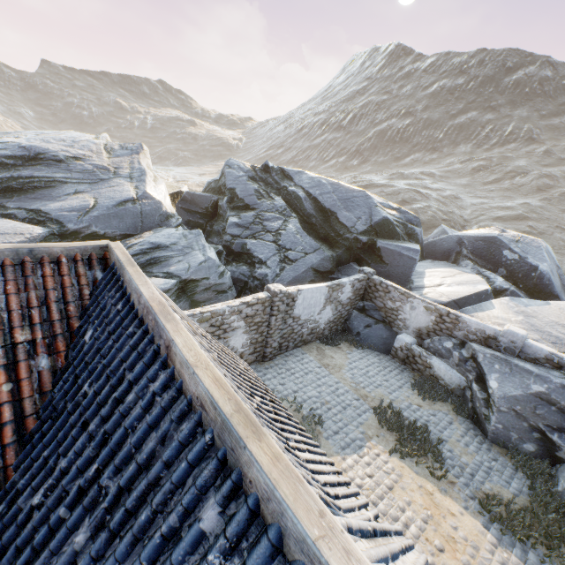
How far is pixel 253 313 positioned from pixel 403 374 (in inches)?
285

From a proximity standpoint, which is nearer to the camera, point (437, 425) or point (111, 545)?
point (111, 545)

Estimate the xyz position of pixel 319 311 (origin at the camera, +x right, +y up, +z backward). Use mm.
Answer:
(1661, -1300, -12805)

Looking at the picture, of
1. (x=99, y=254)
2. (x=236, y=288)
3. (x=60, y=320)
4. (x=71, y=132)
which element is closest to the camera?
(x=60, y=320)

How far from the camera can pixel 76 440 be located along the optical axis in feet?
8.91

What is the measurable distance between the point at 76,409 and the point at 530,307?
18476 millimetres

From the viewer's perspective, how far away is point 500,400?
9.60m

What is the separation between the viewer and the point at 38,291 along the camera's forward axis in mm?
3742

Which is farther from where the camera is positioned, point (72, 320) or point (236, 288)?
point (236, 288)

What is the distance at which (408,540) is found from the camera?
11.6 ft

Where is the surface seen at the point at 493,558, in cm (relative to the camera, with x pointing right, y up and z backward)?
(492, -642, -657)

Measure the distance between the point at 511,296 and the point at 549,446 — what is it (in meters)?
8.89

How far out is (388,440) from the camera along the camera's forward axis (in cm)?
910

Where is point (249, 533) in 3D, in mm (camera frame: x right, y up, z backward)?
(-178, -1353, -1521)

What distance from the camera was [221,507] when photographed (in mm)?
1645

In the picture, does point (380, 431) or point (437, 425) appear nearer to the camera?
point (380, 431)

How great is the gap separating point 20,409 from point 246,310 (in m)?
6.96

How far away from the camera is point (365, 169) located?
7100 centimetres

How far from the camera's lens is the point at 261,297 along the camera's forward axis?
1024cm

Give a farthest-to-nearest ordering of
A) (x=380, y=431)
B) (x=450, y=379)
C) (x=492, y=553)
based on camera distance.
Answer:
1. (x=450, y=379)
2. (x=380, y=431)
3. (x=492, y=553)

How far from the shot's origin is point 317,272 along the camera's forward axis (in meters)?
15.3

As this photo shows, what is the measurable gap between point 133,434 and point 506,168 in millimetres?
68681

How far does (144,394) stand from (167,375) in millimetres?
330
